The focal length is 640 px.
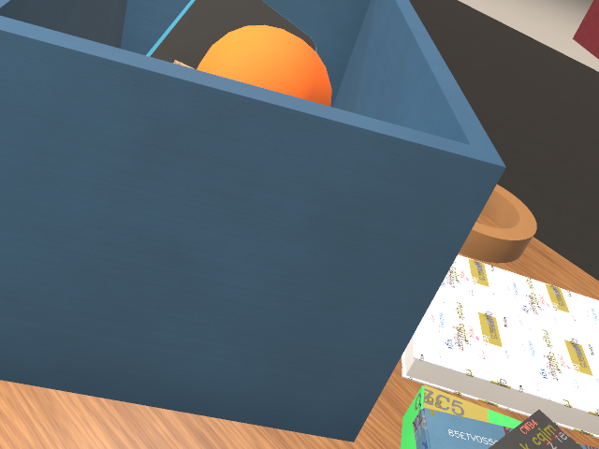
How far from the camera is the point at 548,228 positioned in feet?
7.401

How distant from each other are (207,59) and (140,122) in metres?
0.056

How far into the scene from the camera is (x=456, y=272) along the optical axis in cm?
45.8

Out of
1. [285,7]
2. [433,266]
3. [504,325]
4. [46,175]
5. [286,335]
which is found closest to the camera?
[46,175]

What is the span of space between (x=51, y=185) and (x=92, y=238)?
0.027 meters

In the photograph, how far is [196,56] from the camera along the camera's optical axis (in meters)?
0.326

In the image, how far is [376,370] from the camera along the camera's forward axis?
0.300 m

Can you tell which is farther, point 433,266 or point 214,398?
point 214,398

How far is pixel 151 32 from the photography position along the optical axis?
49.6cm

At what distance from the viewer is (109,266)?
26.2cm

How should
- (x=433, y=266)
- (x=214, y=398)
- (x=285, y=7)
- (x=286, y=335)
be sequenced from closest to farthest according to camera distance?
(x=433, y=266)
(x=286, y=335)
(x=214, y=398)
(x=285, y=7)

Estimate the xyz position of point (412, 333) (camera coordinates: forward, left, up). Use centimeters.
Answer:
(28.7, -5.1, -4.9)

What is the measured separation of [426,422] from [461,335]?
0.361 ft

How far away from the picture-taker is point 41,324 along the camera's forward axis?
27.9cm

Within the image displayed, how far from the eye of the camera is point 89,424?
0.964 feet

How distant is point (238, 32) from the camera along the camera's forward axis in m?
0.267

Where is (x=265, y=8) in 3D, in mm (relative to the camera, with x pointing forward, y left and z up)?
(376, 20, 127)

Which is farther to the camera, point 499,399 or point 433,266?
point 499,399

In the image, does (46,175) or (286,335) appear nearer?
(46,175)

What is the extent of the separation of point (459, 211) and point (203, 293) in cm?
11.1

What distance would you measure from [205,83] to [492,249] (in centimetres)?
35.4

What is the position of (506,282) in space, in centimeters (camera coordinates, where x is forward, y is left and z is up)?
(46.7, -15.2, -4.3)

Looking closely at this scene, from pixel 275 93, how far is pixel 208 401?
0.160m
